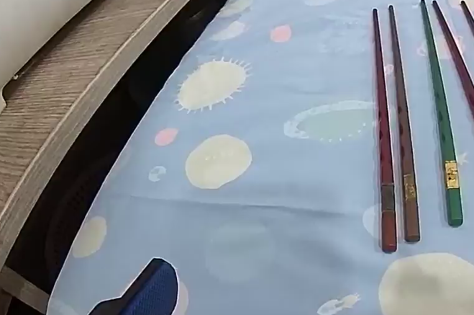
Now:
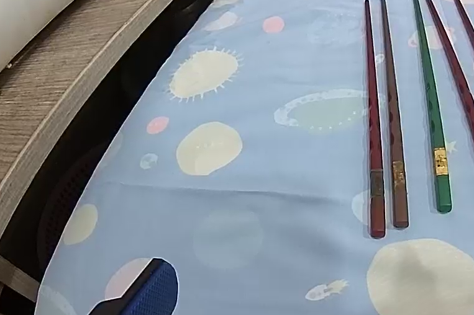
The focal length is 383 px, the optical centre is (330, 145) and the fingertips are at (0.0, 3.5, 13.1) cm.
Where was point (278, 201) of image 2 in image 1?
[288, 214]
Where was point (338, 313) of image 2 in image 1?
out of view
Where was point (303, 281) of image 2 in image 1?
[312, 293]
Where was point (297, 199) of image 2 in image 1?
[307, 213]
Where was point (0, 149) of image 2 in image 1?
[8, 162]
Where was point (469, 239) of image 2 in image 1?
out of view
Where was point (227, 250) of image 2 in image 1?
[237, 262]
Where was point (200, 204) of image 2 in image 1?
[210, 217]
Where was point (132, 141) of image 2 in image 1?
[140, 153]
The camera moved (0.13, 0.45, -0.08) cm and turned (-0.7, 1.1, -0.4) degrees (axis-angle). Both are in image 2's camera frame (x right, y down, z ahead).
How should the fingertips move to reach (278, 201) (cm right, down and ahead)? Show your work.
Match in image 1: (288, 214)
Lens distortion: small
With the camera's turn undone = (288, 214) rotated by (0.7, -1.1, 0.4) degrees = (280, 209)
Parallax in y = 209 - 201 = 8 px, too small to triangulate
Depth by eye ≈ 21.2 cm
Right of the camera = (x - centre x) × depth / focal length = (278 - 330) × 21.2 / 383 = -2.9 cm
Down from the camera = (y - centre y) × depth / focal length = (201 - 145) × 21.2 / 383 = 3.1 cm
Offset = (right, down, depth) - fingertips = (-2.9, 3.1, 21.2) - (0.0, 3.5, 13.1) = (-2.9, -0.4, 8.1) cm
Between the fingers? no
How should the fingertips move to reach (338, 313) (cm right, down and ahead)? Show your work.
Match in image 1: out of view, so can't triangulate
Depth by eye ≈ 16.5 cm
Right of the camera ≈ 0.4 cm
Down from the camera ≈ 7.8 cm
Offset = (right, down, depth) - fingertips = (0.4, 7.8, 16.5) - (0.0, 3.5, 13.1) = (0.4, 4.3, 3.4) cm
Between the fingers? no
